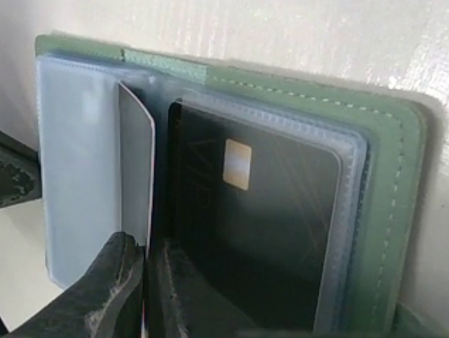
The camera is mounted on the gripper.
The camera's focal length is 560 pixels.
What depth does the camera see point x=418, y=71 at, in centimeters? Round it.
11cm
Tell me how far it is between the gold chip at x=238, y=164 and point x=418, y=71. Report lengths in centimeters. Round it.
5cm
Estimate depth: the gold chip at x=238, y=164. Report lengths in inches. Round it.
5in
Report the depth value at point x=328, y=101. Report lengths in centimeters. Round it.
12cm
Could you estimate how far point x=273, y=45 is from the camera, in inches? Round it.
5in
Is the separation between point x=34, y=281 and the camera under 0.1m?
no
